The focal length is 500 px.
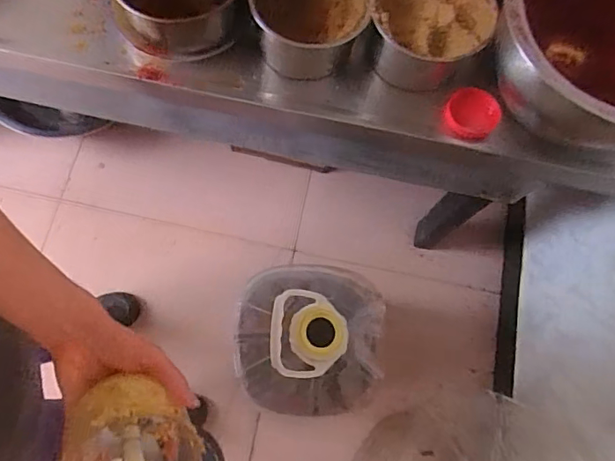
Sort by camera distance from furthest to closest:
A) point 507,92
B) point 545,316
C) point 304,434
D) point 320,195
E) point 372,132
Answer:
1. point 320,195
2. point 304,434
3. point 545,316
4. point 372,132
5. point 507,92

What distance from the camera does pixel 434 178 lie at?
770 millimetres

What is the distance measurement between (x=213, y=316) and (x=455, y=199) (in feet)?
2.047

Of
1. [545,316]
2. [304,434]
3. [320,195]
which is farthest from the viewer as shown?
[320,195]

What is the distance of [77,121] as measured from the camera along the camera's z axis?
4.219 feet

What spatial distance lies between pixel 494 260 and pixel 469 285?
0.080 m

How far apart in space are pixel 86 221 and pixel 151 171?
20.4cm

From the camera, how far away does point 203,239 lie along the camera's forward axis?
1236 mm

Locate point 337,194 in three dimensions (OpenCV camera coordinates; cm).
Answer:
(7.5, -9.1, 124.9)

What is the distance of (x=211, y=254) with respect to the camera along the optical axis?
4.060 feet

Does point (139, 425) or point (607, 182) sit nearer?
point (139, 425)

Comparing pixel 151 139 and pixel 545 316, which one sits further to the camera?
pixel 151 139

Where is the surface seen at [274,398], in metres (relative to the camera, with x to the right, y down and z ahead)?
(-0.055, 0.273, 0.820)

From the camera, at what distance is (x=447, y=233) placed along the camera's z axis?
1.191m

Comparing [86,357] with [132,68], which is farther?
[132,68]

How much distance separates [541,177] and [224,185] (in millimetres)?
790

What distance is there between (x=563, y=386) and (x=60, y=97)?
97.8 centimetres

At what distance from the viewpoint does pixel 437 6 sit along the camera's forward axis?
1.987ft

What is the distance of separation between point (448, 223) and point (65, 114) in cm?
99.8

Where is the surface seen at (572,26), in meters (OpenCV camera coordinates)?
(0.358, -0.276, 0.681)

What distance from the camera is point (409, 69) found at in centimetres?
62.6

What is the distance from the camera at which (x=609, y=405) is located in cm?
78.8

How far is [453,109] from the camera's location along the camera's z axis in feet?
2.088
